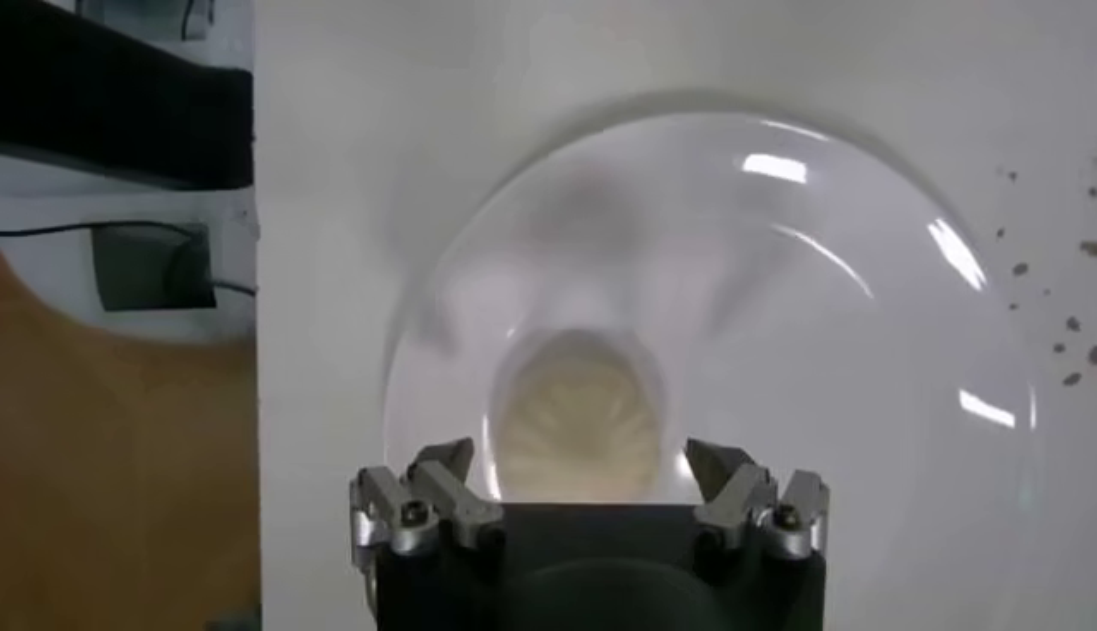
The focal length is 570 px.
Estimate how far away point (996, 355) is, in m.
0.288
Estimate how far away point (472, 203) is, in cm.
30.0
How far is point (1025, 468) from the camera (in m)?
0.292
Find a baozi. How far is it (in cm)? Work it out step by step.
Position in the image: (580, 417)
Opposite edges: (496, 426), (657, 426)
Size in the image = 657 - 496 = 161 px
Real size ≈ 8.3 cm
Depth = focal length * real size / size in the image = 570 * 8.3 / 161 = 29.4 cm
